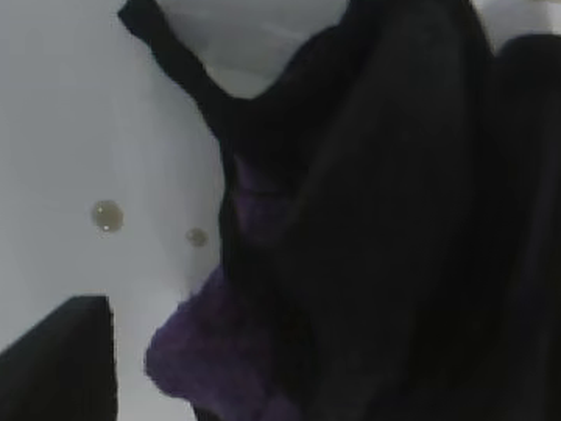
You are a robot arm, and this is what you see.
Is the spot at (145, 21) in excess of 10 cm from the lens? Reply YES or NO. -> YES
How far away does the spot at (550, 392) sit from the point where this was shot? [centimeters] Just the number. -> 11.9
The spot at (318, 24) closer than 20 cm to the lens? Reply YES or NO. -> YES
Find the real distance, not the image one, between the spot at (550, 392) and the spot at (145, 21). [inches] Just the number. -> 3.7
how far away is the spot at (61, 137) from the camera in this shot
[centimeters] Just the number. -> 17.2
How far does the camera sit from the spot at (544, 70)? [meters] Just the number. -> 0.118
